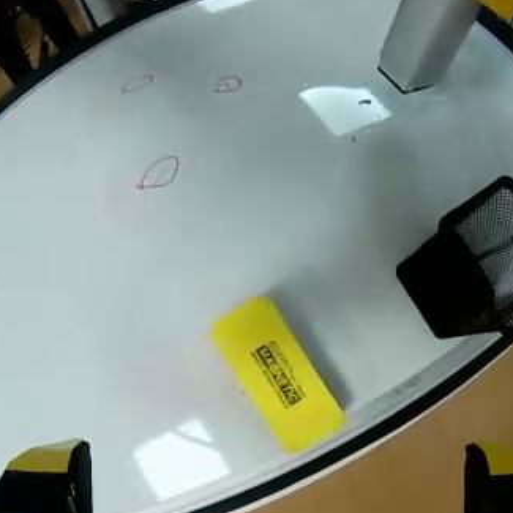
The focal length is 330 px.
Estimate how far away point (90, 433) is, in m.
0.245
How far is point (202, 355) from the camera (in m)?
0.252
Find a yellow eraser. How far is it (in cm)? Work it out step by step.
Pixel: (254, 337)
Endpoints: (234, 308), (319, 441)
Apparent size = √((319 - 234)² + (441 - 308)²) = 158 px
Real size ≈ 11.0 cm
Depth = focal length · real size / apparent size = 330 · 11.0 / 158 = 23.0 cm
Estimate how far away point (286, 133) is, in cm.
28.0
